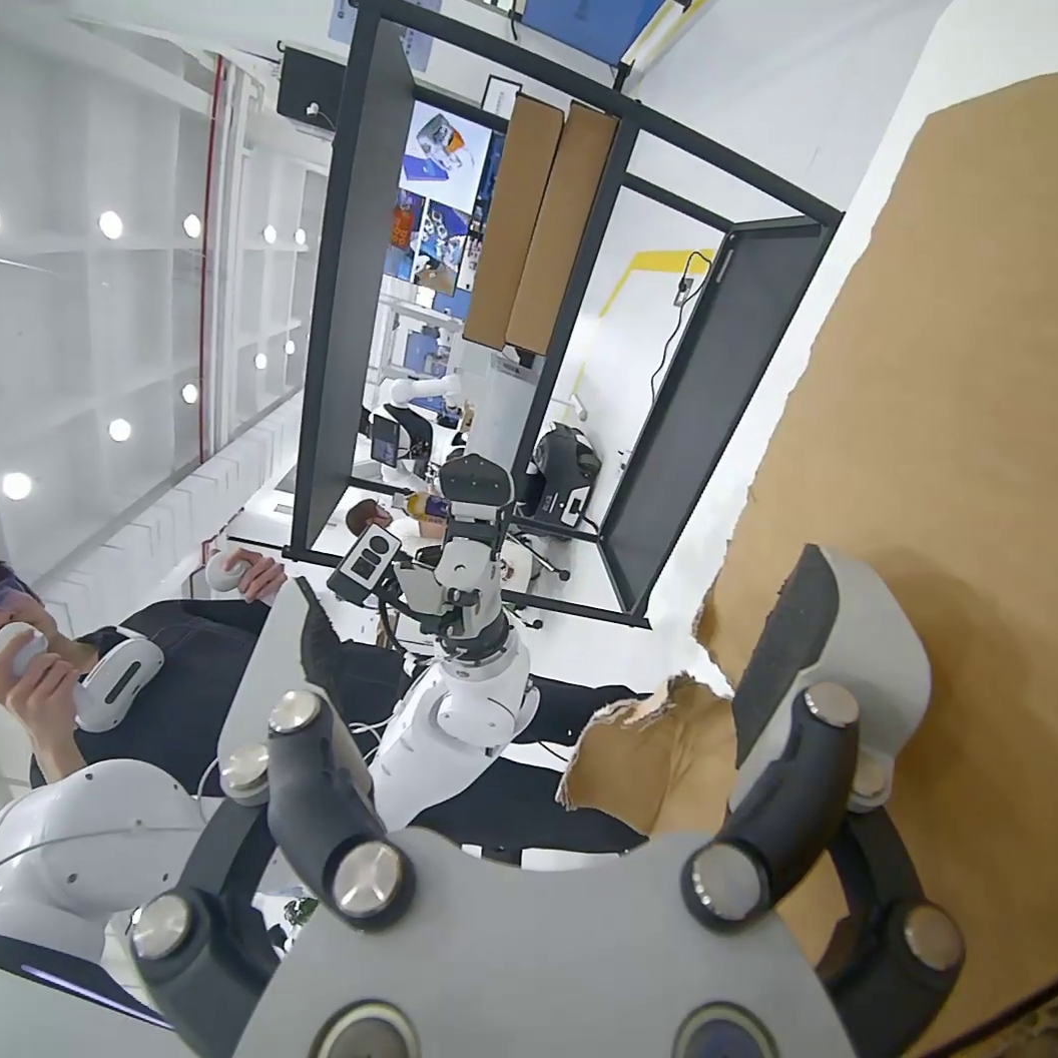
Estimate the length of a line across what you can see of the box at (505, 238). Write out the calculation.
Physical span: about 32.2 cm
Edges: (478, 342), (541, 103)
Apparent span = sqrt((541 - 478)^2 + (342 - 103)^2) = 247 px
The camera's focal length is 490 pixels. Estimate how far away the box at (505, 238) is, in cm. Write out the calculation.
Depth = focal length * physical span / apparent span = 490 * 32.2 / 247 = 63.9 cm
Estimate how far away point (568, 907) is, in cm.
6.1
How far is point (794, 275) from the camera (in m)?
0.750
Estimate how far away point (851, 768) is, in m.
0.071
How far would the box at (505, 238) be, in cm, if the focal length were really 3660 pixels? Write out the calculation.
Depth = focal length * physical span / apparent span = 3660 * 32.2 / 247 = 477.1 cm
